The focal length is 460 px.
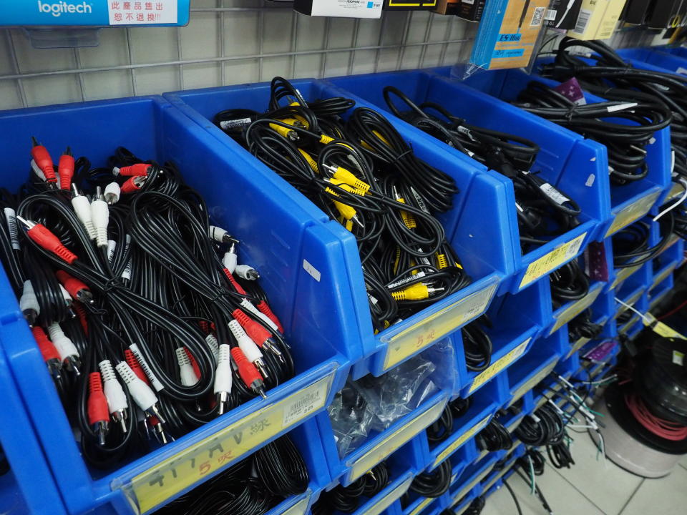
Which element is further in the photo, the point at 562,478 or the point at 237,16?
the point at 562,478

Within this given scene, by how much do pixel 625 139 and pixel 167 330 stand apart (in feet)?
3.04

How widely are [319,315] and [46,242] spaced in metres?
0.30

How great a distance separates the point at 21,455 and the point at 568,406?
187 cm

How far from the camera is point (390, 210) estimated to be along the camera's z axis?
658 mm

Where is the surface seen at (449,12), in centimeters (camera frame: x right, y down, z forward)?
(20, -48, 89)

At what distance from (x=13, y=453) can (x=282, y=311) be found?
305 mm

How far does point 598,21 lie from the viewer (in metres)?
0.99

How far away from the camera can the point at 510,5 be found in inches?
32.6

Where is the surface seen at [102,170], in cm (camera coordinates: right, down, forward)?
(-37, -13, 71)

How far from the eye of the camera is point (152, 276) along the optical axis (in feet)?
1.78

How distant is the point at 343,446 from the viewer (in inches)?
27.6

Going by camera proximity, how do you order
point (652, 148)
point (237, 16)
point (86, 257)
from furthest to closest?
1. point (652, 148)
2. point (237, 16)
3. point (86, 257)

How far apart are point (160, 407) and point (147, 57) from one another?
579mm

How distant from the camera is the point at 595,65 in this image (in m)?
1.33

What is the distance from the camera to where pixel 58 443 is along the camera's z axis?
0.35m

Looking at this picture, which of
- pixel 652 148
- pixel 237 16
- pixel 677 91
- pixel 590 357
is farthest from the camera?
pixel 590 357

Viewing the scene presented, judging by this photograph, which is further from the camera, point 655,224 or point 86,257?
point 655,224

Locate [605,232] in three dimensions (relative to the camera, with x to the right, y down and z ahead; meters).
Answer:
(0.51, -0.05, 0.89)

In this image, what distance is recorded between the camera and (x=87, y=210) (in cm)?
54

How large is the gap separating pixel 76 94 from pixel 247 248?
388mm

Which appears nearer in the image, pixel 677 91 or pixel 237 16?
pixel 237 16

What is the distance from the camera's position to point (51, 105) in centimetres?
66
